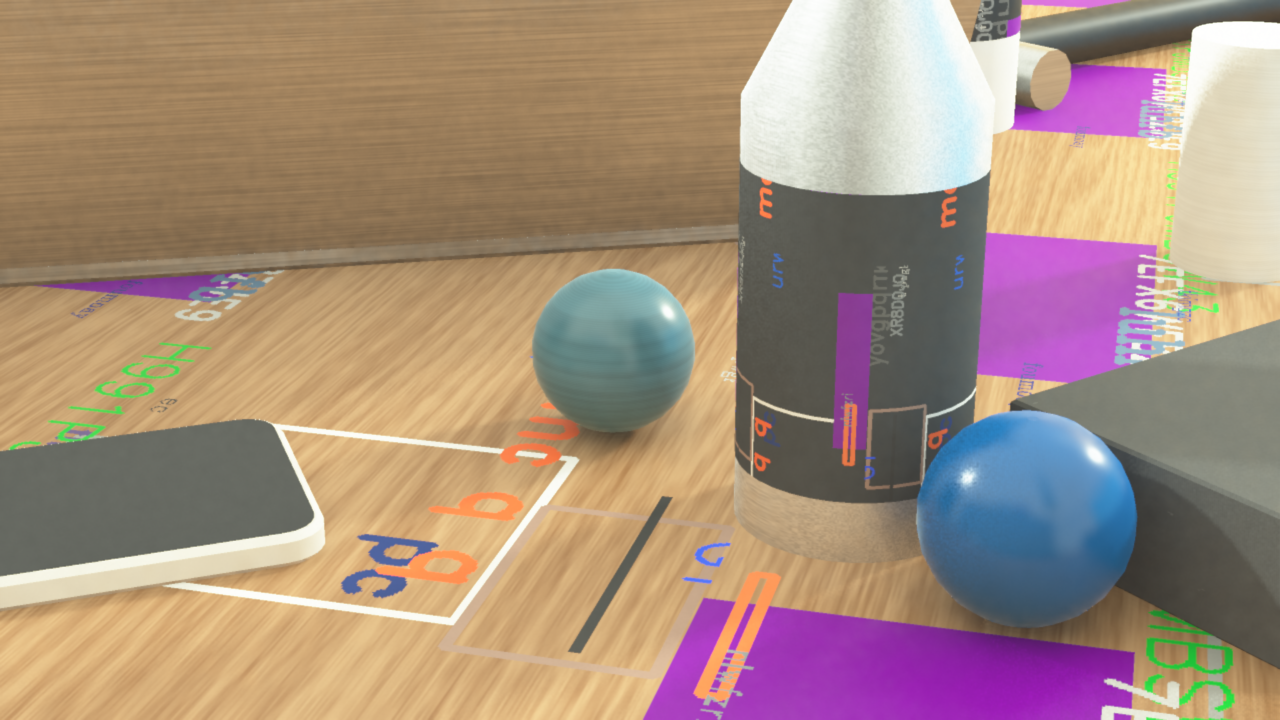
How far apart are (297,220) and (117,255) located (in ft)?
0.193

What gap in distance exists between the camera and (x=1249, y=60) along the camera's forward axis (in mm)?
593

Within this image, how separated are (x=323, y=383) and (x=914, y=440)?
188 millimetres

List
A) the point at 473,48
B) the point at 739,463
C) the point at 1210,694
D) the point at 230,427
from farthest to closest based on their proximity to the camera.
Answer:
1. the point at 473,48
2. the point at 230,427
3. the point at 739,463
4. the point at 1210,694

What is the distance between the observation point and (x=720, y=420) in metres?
0.511

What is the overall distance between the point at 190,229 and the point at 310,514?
201 millimetres

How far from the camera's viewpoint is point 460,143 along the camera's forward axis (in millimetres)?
605

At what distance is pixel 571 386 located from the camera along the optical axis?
48.3 cm

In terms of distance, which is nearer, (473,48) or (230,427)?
(230,427)

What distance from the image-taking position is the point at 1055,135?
0.795 metres

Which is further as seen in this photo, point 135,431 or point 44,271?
point 44,271

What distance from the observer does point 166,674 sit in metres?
0.388

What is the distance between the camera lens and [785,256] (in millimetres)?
414

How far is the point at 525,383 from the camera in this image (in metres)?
0.536

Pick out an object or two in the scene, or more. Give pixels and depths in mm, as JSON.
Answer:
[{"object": "laptop", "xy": [366, 131], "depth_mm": 594}]

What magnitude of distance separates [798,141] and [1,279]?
31.7 cm

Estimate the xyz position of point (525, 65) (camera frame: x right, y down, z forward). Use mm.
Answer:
(-35, -91, 586)

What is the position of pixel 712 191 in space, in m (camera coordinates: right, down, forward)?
(0.024, -0.057, 0.640)
